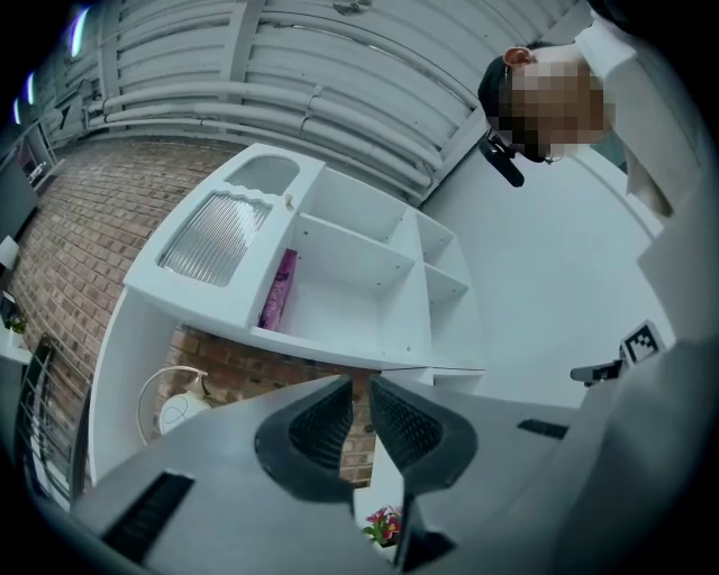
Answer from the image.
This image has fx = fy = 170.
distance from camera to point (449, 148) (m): 1.070
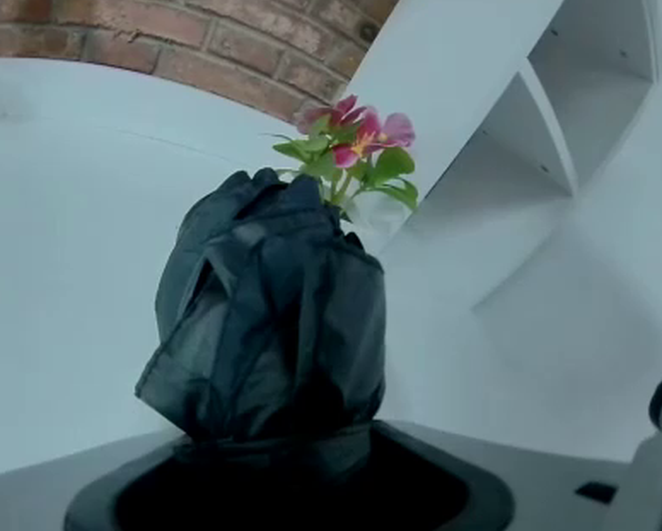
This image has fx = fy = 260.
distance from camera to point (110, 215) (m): 0.195
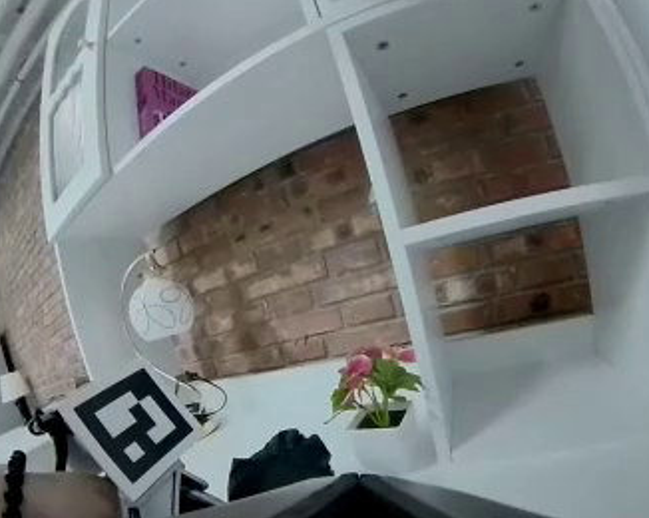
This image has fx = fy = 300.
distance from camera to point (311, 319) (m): 0.691
